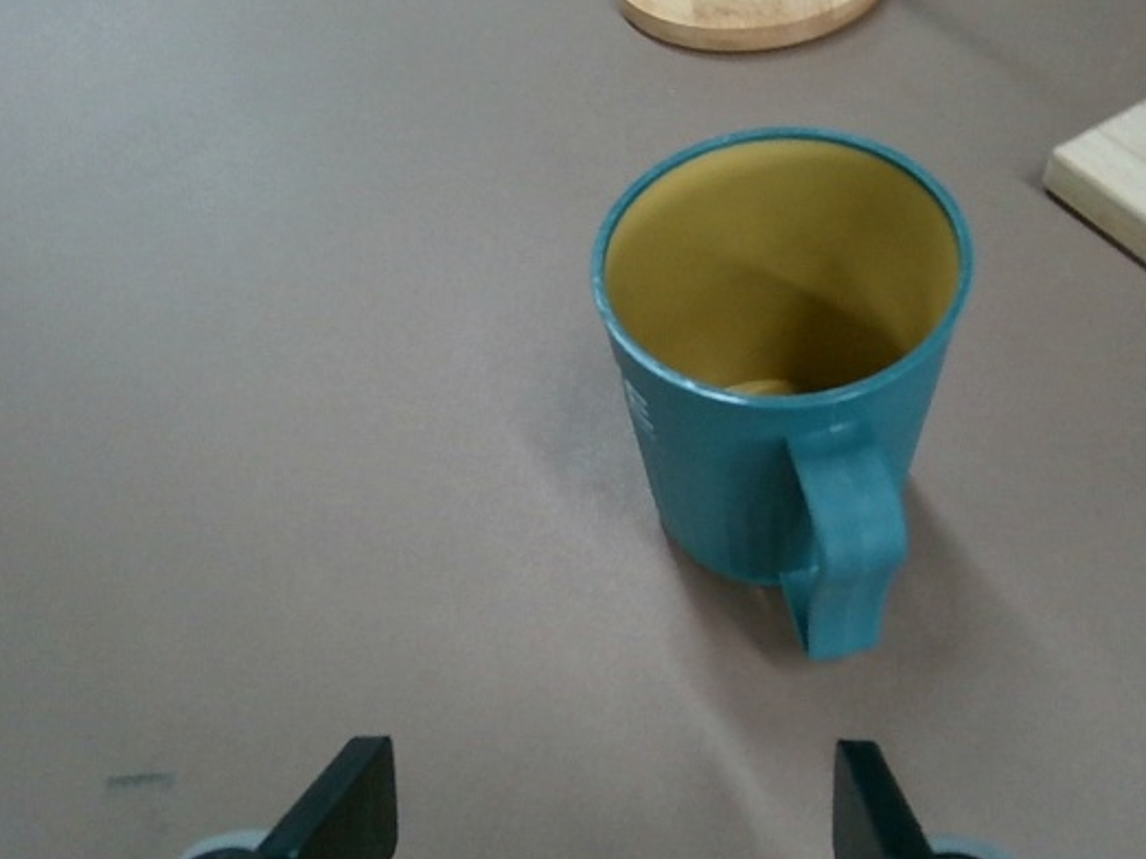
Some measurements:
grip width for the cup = 7 cm
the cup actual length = 12 cm
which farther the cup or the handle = The cup
